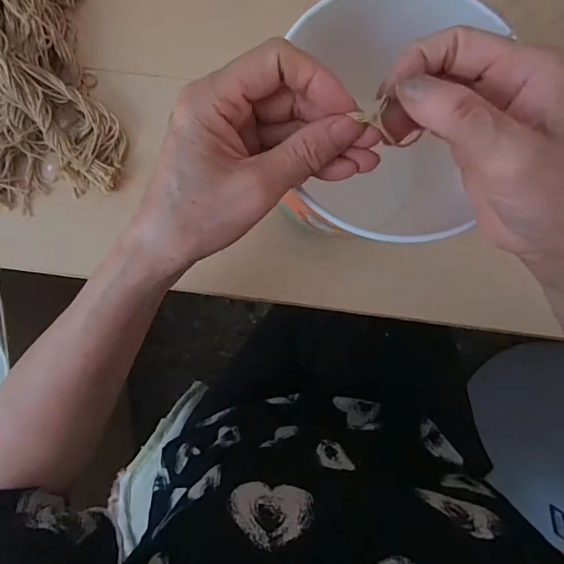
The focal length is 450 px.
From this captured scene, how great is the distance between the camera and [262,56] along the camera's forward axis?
0.201 meters

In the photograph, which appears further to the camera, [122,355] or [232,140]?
[122,355]

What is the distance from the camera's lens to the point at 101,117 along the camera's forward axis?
372mm

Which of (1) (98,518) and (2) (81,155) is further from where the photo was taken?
(2) (81,155)

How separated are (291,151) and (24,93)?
0.281m

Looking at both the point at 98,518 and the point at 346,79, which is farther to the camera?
the point at 346,79

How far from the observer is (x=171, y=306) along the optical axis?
111.1 centimetres

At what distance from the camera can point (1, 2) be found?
334 millimetres

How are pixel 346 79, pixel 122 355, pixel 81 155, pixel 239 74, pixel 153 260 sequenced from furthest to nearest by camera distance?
1. pixel 81 155
2. pixel 346 79
3. pixel 122 355
4. pixel 153 260
5. pixel 239 74

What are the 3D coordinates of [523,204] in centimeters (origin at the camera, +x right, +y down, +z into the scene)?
(10.4, -3.7, 21.5)

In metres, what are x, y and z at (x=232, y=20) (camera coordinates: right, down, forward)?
(-0.050, -0.248, 0.397)

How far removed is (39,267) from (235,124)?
11.09 inches

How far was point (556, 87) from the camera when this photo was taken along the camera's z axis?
210mm

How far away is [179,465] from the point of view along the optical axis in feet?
1.596

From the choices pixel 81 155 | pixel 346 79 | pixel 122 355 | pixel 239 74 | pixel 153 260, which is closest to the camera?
pixel 239 74

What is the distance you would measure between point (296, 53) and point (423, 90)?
62 millimetres

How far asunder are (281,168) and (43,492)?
0.857 feet

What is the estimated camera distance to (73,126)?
0.385 metres

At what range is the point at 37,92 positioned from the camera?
0.351m

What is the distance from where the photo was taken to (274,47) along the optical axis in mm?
201

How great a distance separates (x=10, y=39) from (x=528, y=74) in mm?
386

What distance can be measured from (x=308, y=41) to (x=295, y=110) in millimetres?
101

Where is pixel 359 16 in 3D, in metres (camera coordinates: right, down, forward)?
(0.048, -0.179, 0.295)
